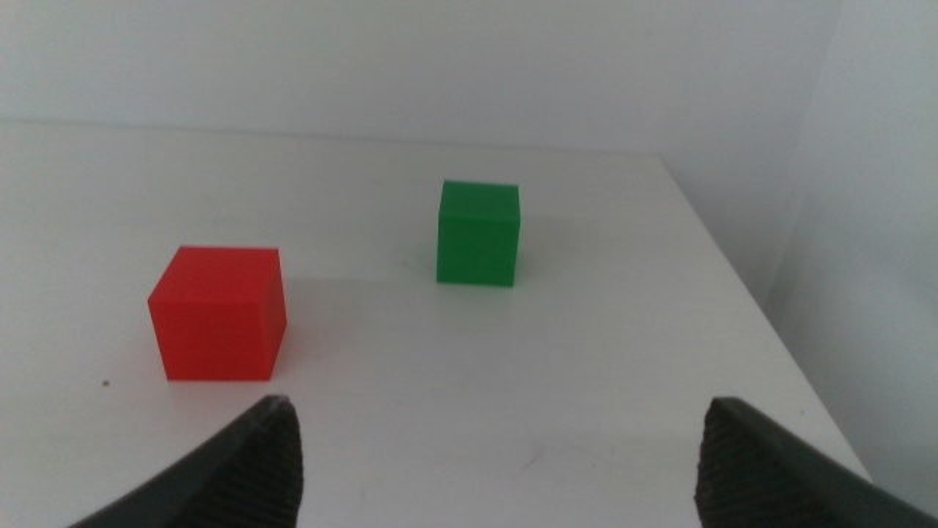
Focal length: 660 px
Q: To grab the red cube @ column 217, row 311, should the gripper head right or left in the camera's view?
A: left
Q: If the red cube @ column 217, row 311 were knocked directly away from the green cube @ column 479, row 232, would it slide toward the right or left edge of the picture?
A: left
